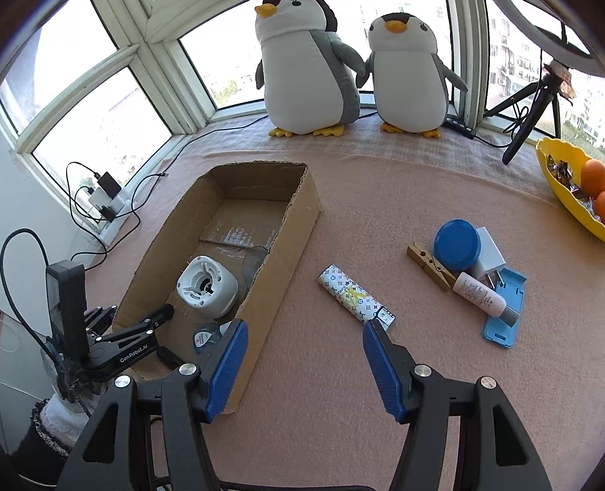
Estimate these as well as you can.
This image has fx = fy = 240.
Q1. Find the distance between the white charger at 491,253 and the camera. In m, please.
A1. Close to 0.172 m.

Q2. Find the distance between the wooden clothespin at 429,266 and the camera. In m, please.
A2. Close to 0.196 m.

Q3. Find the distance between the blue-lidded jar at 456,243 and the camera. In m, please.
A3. Close to 0.186 m.

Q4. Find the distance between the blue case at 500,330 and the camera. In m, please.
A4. Close to 0.146 m.

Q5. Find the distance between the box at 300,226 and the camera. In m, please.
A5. Close to 0.230 m.

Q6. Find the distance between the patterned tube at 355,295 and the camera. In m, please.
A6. Close to 0.204 m.

